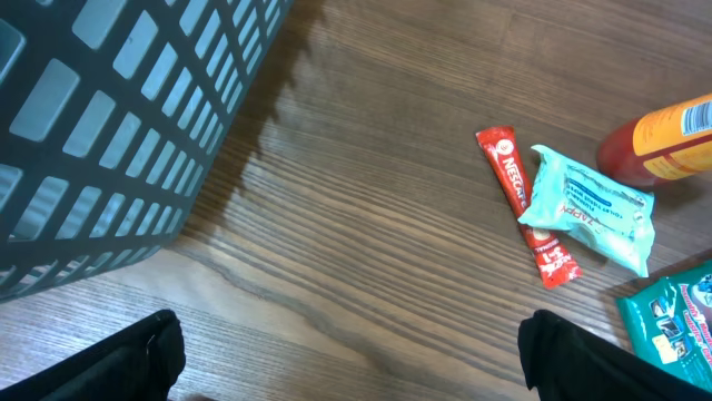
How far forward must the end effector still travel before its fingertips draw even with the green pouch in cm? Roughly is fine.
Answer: 17cm
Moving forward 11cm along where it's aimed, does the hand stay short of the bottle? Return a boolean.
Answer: true
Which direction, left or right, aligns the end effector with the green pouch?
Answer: right
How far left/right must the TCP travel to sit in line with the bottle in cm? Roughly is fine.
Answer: right by 24cm
